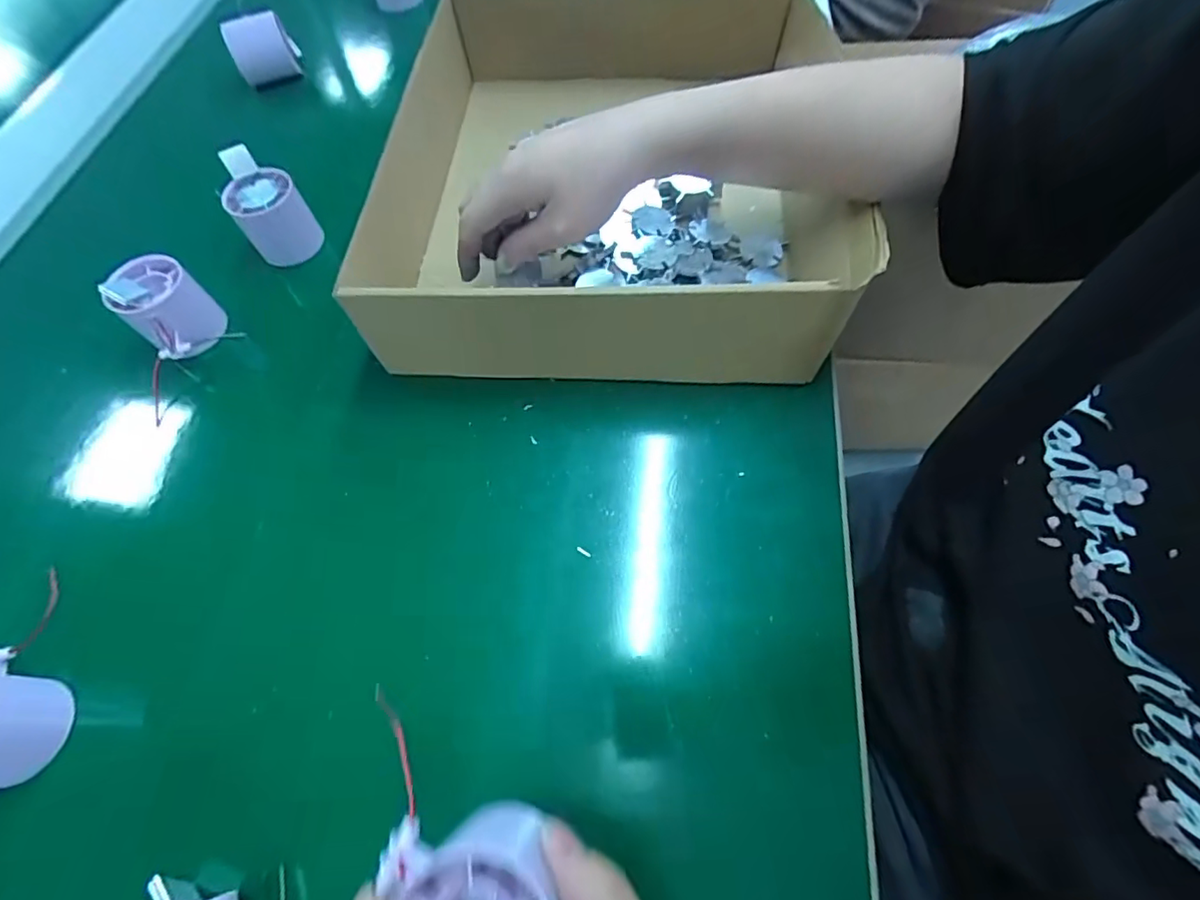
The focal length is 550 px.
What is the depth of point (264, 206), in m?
0.417
